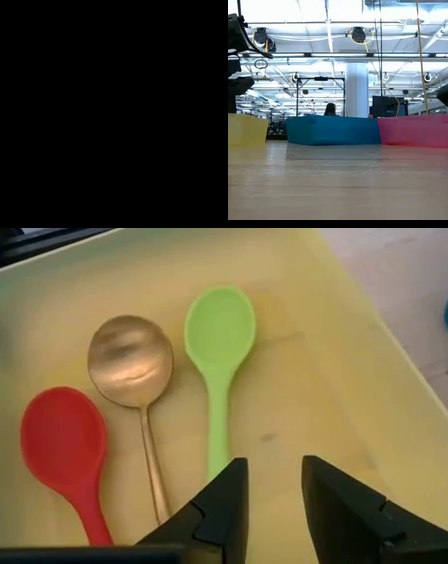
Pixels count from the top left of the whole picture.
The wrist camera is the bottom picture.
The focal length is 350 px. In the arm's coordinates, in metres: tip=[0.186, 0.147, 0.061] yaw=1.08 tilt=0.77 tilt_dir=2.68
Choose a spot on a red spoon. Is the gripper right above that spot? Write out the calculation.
Red spoon: at (66, 450)
Going straight down, the gripper lands at: (264, 504)
Offset right in the picture ≈ -0.098 m
Offset up in the picture ≈ 0.025 m
Picture right, in the arm's axes = (cos(yaw), sin(yaw)) = (cos(1.08), sin(1.08)) = (0.471, 0.882)
Picture up, in the arm's axes = (-sin(yaw), cos(yaw)) = (-0.882, 0.471)
Move = offset right * picture right + offset up * picture up = -0.098 * (0.471, 0.882) + 0.025 * (-0.882, 0.471) = (-0.068, -0.075) m
New position = tip + move = (0.186, 0.147) + (-0.068, -0.075) = (0.118, 0.072) m
Distance to move = sqrt((-0.068)^2 + (-0.075)^2) = 0.101 m
Lined up (within 0.02 m)? 0.101 >= 0.02, so no
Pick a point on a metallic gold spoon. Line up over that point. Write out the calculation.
Metallic gold spoon: at (134, 372)
Going straight down, the gripper lands at: (264, 504)
Offset right in the picture ≈ -0.070 m
Offset up in the picture ≈ 0.070 m
Picture right, in the arm's axes = (cos(yaw), sin(yaw)) = (cos(1.08), sin(1.08)) = (0.471, 0.882)
Picture up, in the arm's axes = (-sin(yaw), cos(yaw)) = (-0.882, 0.471)
Move = offset right * picture right + offset up * picture up = -0.070 * (0.471, 0.882) + 0.070 * (-0.882, 0.471) = (-0.095, -0.029) m
New position = tip + move = (0.186, 0.147) + (-0.095, -0.029) = (0.091, 0.118) m
Distance to move = sqrt((-0.095)^2 + (-0.029)^2) = 0.099 m
Lined up before the move (within 0.02 m)? 0.099 >= 0.02, so no
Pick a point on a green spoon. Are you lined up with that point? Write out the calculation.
Green spoon: at (217, 344)
Going straight down, the gripper lands at: (264, 504)
Offset right in the picture ≈ -0.023 m
Offset up in the picture ≈ 0.082 m
Picture right, in the arm's axes = (cos(yaw), sin(yaw)) = (cos(1.08), sin(1.08)) = (0.471, 0.882)
Picture up, in the arm's axes = (-sin(yaw), cos(yaw)) = (-0.882, 0.471)
Move = offset right * picture right + offset up * picture up = -0.023 * (0.471, 0.882) + 0.082 * (-0.882, 0.471) = (-0.083, 0.018) m
New position = tip + move = (0.186, 0.147) + (-0.083, 0.018) = (0.103, 0.165) m
Distance to move = sqrt((-0.083)^2 + 0.018^2) = 0.085 m
Lined up (within 0.02 m)? 0.085 >= 0.02, so no
